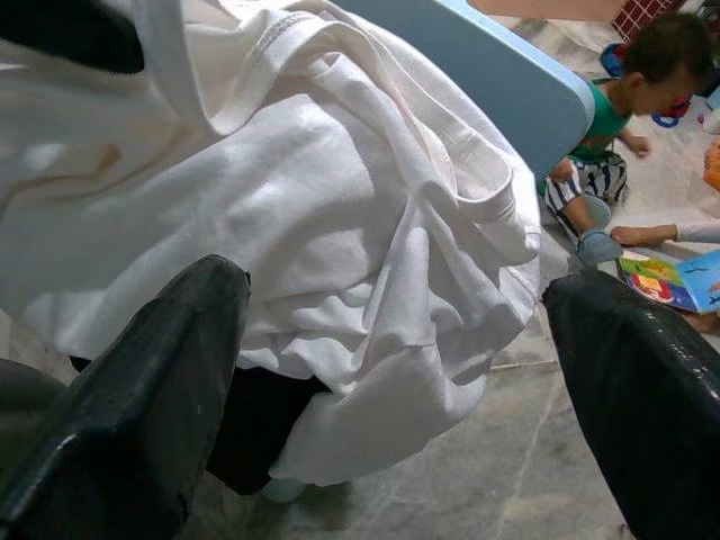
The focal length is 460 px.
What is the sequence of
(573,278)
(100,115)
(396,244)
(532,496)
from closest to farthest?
1. (573,278)
2. (100,115)
3. (396,244)
4. (532,496)

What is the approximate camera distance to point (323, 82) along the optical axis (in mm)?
201

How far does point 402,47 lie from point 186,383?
0.21 metres

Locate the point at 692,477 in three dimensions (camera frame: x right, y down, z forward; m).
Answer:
(0.045, 0.029, 0.060)

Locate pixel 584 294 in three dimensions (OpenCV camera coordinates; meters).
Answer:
(0.043, 0.005, 0.085)

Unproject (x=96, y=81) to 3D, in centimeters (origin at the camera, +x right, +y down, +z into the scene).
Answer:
(-9.7, -6.8, 16.6)

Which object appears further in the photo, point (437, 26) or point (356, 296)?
point (437, 26)

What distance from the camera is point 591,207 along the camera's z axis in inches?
41.47

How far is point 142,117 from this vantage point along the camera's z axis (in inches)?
6.88

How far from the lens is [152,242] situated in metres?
0.20

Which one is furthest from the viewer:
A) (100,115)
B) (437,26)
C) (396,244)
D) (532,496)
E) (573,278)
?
(532,496)

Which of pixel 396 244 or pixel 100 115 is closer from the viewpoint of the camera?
pixel 100 115

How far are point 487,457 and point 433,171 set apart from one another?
0.73m

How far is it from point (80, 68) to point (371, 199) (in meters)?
0.12

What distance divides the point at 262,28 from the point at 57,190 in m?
0.11

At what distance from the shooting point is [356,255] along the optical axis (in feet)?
0.71

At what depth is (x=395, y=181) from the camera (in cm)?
21.2

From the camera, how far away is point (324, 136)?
0.653 ft

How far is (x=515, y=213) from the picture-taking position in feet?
0.76

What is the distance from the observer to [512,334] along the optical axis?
27.2 centimetres

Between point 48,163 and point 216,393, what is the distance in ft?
0.51

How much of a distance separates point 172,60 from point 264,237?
75 mm
